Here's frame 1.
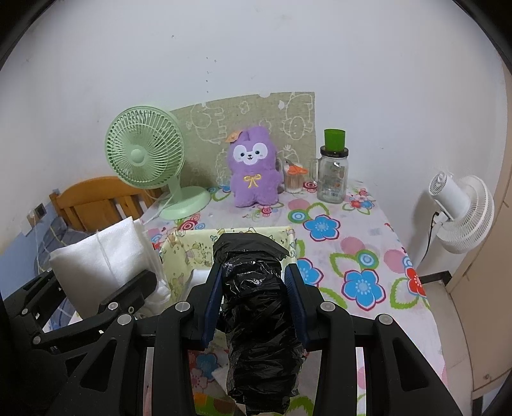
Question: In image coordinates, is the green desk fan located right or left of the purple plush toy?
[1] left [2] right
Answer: 1

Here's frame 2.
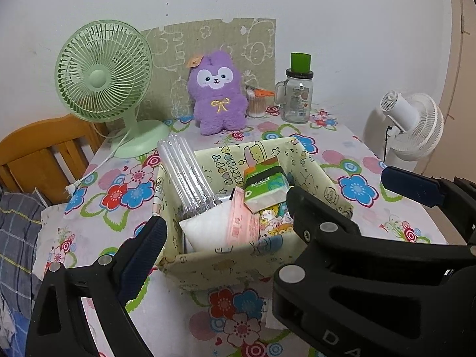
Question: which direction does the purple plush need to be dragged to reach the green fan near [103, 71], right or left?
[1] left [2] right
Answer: 1

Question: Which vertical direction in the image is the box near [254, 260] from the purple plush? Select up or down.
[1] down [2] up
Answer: 1

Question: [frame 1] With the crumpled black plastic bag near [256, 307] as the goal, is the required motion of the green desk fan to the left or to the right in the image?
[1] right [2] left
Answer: 1

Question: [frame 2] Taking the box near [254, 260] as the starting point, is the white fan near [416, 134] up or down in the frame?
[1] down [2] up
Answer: 2

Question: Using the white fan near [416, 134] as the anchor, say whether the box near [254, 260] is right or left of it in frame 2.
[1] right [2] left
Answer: 2

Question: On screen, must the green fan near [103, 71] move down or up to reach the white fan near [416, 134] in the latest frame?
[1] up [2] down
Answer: 2

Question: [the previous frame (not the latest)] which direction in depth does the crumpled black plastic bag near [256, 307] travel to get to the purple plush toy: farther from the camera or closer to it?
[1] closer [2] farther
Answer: 2

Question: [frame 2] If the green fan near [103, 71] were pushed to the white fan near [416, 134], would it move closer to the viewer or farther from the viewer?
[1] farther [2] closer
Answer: 1

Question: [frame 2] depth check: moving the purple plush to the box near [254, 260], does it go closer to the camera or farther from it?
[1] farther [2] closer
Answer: 2

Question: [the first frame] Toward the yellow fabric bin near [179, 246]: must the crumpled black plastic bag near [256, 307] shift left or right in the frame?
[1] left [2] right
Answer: 1

